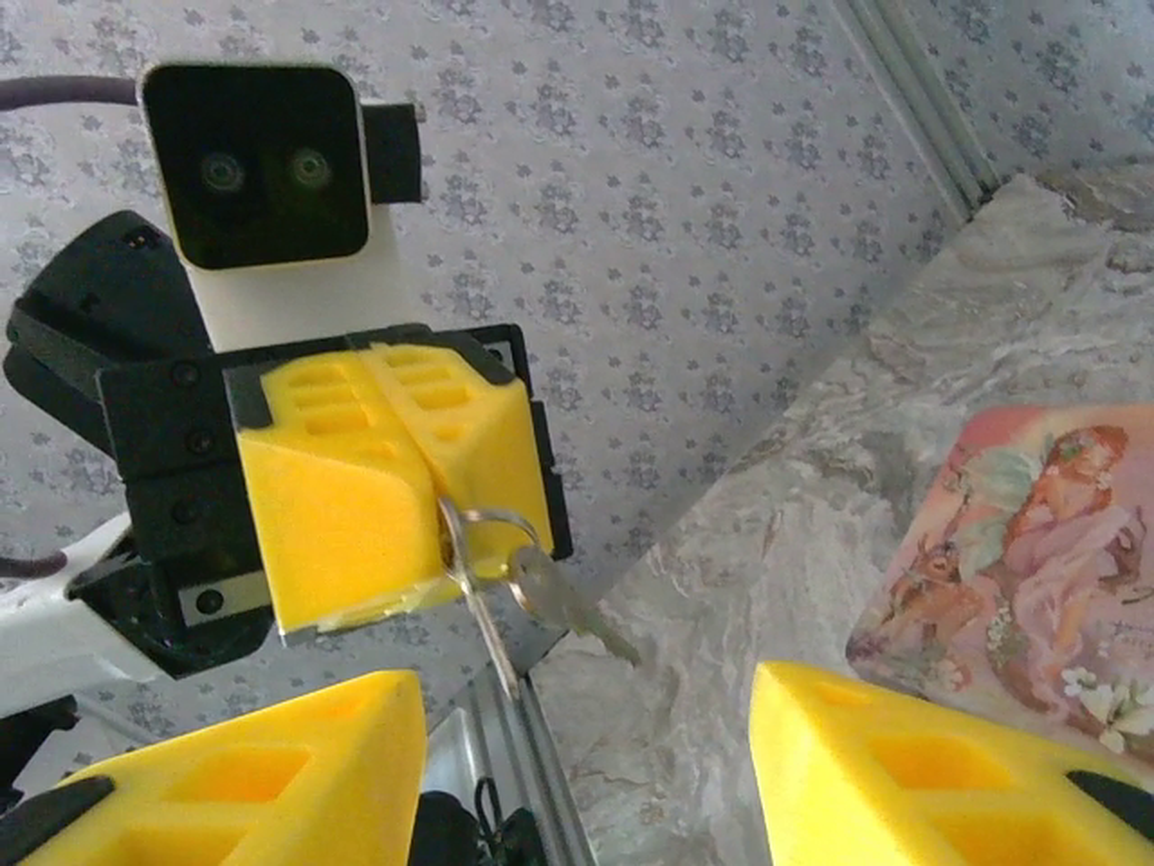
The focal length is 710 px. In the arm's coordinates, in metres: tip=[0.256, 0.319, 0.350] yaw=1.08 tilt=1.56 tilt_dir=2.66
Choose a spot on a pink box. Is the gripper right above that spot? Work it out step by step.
Pink box: pixel (1028, 576)
Going straight down, the gripper lands: below the picture
Offset right in the picture ≈ 0.074 m
Offset up in the picture ≈ 0.193 m
Picture right, in the arm's axes = (cos(yaw), sin(yaw)) = (cos(1.08), sin(1.08)) = (0.471, 0.882)
Picture up, in the arm's axes = (-sin(yaw), cos(yaw)) = (-0.882, 0.471)
Move = offset right × picture right + offset up × picture up = 0.074 × (0.471, 0.882) + 0.193 × (-0.882, 0.471) = (-0.135, 0.156) m
Goal = tip + move = (0.256, 0.319) + (-0.135, 0.156) = (0.121, 0.475) m
Distance to move = √((-0.135)² + 0.156²) = 0.206 m
Lined up (within 0.02 m)? 0.206 ≥ 0.02, so no
